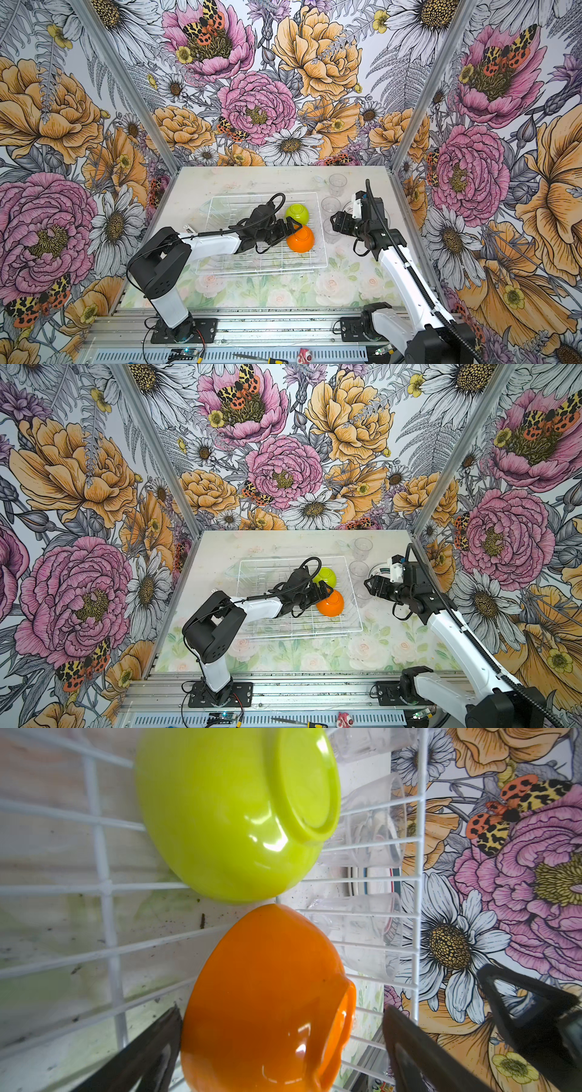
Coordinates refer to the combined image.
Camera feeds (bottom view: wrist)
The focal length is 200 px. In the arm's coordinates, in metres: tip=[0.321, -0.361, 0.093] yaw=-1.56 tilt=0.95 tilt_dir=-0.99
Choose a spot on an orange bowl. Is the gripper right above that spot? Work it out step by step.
Orange bowl: pixel (268, 996)
Where the gripper would land: (282, 1021)
Gap right in the picture ~ -0.011 m
Gap up in the picture ~ 0.015 m
Picture right, in the arm's axes = (cos(yaw), sin(yaw)) = (cos(-1.56), sin(-1.56)) = (0.011, -1.000)
Picture up, in the arm's axes = (-sin(yaw), cos(yaw)) = (1.000, 0.011)
Move = gap right * picture right + gap up * picture up = -0.011 * (0.011, -1.000) + 0.015 * (1.000, 0.011) = (0.015, 0.011) m
New position = tip + move = (0.321, -0.361) + (0.015, 0.011) = (0.336, -0.350) m
Length of the move = sqrt(0.015**2 + 0.011**2) = 0.019 m
Lined up (within 0.02 m)? 0.019 < 0.02, so yes
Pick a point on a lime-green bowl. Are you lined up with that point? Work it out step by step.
Lime-green bowl: pixel (233, 816)
Where the gripper would land: (282, 1021)
Gap right in the picture ~ -0.022 m
Gap up in the picture ~ 0.083 m
Picture right, in the arm's axes = (cos(yaw), sin(yaw)) = (cos(-1.56), sin(-1.56)) = (0.011, -1.000)
Picture up, in the arm's axes = (-sin(yaw), cos(yaw)) = (1.000, 0.011)
Move = gap right * picture right + gap up * picture up = -0.022 * (0.011, -1.000) + 0.083 * (1.000, 0.011) = (0.083, 0.023) m
New position = tip + move = (0.321, -0.361) + (0.083, 0.023) = (0.404, -0.338) m
Length of the move = sqrt(0.083**2 + 0.023**2) = 0.086 m
Lined up (within 0.02 m)? 0.086 >= 0.02, so no
